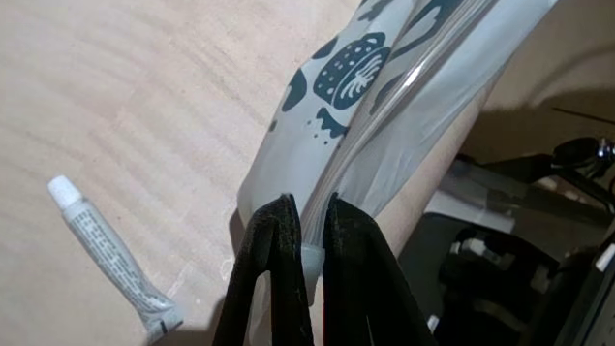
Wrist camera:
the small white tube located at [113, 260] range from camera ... 0.230m
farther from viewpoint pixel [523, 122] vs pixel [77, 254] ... pixel [523, 122]
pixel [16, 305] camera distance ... 0.228m
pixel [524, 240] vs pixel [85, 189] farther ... pixel [524, 240]
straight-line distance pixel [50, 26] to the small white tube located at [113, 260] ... 0.102m
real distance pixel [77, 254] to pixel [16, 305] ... 0.030m
